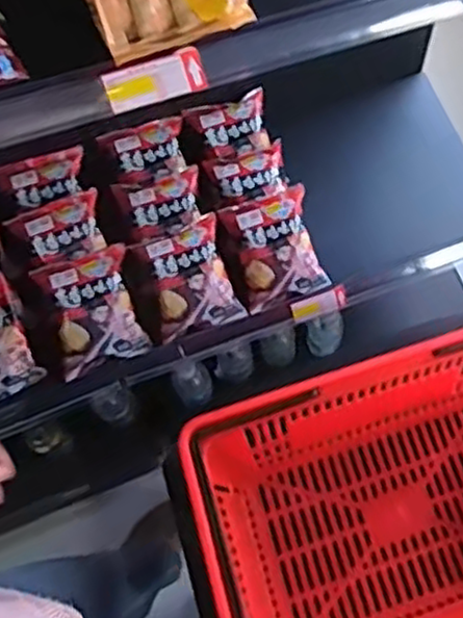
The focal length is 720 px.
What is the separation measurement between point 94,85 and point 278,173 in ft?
1.721

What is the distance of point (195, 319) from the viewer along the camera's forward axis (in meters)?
1.147

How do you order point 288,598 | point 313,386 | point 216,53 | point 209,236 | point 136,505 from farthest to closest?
1. point 136,505
2. point 209,236
3. point 288,598
4. point 313,386
5. point 216,53

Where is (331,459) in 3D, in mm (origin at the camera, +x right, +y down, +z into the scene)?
(142, 208, 1037)

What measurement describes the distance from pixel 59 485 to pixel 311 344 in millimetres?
507

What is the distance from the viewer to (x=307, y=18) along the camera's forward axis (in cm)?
68.6

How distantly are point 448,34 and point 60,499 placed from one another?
4.061 ft

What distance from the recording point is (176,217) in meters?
1.144

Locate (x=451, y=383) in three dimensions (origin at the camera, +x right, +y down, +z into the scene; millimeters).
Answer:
(293, 99, 955)

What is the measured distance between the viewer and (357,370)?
83.9 cm

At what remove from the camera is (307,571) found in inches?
39.46

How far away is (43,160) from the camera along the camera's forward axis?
1167 millimetres

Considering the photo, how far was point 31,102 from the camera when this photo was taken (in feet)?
2.235

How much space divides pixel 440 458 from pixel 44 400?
1.946 ft

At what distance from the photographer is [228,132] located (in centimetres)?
117.4

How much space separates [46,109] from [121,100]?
6.8 cm

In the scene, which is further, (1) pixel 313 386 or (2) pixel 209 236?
(2) pixel 209 236

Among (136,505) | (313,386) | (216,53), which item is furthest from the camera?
(136,505)

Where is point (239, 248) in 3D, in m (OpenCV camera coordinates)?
(0.014, -0.096, 1.138)

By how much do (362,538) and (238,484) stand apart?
0.624 feet

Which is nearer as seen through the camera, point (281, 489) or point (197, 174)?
point (281, 489)

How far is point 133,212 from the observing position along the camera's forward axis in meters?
1.149

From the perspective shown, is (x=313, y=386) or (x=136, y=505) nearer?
(x=313, y=386)
